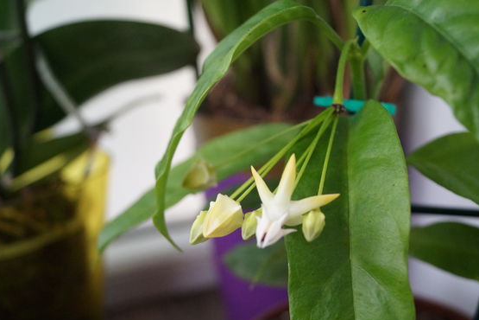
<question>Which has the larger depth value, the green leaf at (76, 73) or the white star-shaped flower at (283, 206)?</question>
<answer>The green leaf.</answer>
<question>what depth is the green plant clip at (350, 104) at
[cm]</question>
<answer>34.0 cm.</answer>
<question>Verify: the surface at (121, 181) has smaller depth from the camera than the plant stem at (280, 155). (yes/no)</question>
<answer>No.</answer>
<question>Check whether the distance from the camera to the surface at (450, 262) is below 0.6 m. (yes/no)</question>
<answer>Yes.</answer>
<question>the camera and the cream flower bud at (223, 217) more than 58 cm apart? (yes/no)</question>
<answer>No.</answer>
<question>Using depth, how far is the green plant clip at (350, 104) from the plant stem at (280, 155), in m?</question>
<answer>0.049 m.</answer>
